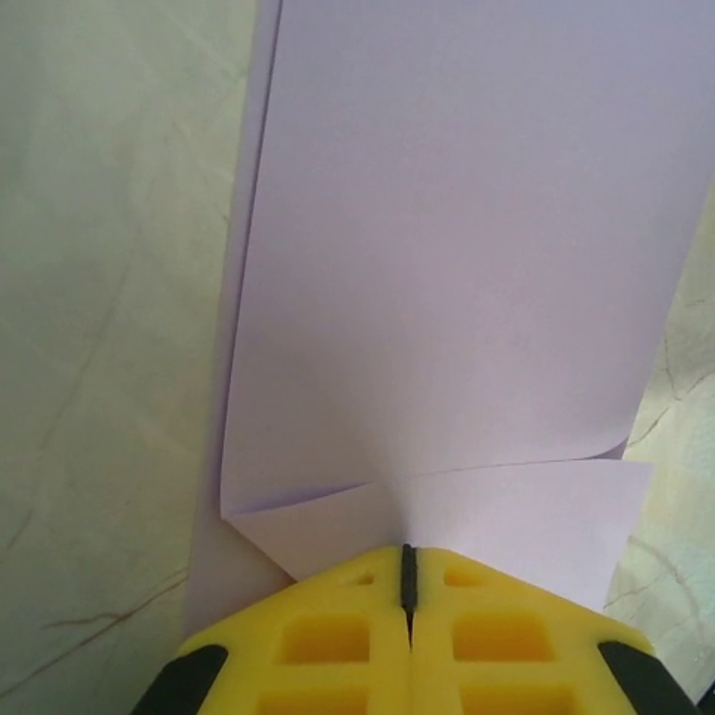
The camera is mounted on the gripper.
the paper at pixel 550,525 forward separation from the fingertips along the tool axis:
1 inch.
left or right from the gripper to the paper at pixel 550,525:
Right.
